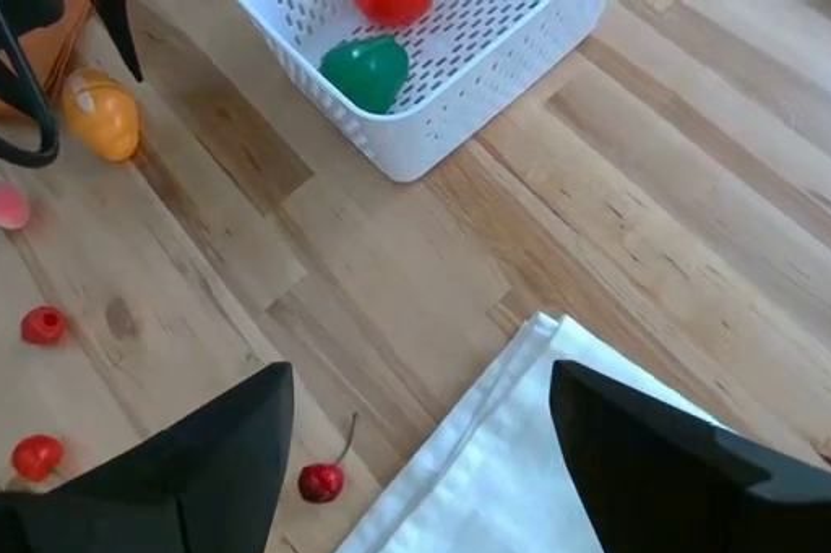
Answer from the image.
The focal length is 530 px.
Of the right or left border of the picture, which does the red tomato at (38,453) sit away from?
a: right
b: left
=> a
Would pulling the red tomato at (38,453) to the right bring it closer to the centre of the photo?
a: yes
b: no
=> a
